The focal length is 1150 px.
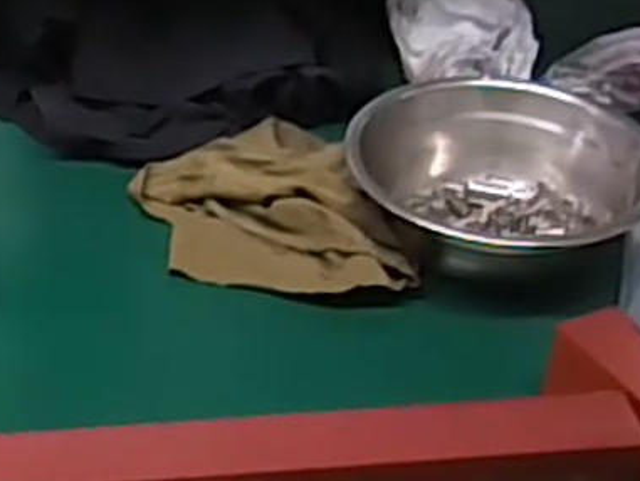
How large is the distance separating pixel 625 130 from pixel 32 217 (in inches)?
11.62

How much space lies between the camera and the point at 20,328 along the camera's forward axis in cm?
58.7

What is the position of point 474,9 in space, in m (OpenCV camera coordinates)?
(0.076, -0.118, 0.619)

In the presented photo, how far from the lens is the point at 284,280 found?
505 millimetres

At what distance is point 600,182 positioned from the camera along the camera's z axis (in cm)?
53.0

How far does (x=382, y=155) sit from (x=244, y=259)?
0.082 m

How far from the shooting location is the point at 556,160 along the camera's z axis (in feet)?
1.770

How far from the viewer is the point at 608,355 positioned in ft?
1.432

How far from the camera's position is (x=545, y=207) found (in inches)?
21.81

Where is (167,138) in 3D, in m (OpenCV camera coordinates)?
(-0.080, -0.054, 0.605)

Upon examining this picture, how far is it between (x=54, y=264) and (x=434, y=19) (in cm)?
23.6

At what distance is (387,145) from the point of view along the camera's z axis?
1.778 feet

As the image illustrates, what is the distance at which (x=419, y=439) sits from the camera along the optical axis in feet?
1.306

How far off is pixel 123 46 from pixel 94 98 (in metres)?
0.031

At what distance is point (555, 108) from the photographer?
1.756ft

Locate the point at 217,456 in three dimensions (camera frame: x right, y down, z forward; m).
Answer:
(-0.034, 0.072, 0.387)
